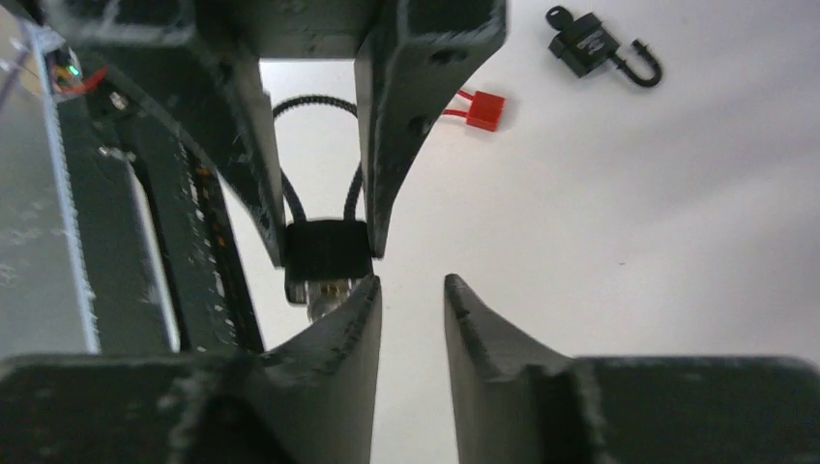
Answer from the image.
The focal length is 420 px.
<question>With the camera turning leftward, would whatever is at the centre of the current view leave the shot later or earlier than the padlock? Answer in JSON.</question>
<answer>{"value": "later"}</answer>
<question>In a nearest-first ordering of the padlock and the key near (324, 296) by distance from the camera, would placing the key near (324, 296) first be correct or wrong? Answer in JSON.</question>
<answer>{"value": "correct"}</answer>
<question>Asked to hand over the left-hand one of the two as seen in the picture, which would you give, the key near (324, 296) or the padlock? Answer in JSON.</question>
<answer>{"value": "the key"}</answer>
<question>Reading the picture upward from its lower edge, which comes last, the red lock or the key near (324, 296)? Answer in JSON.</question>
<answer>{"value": "the red lock"}</answer>
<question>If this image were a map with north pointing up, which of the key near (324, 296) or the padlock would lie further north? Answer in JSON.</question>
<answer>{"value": "the padlock"}</answer>
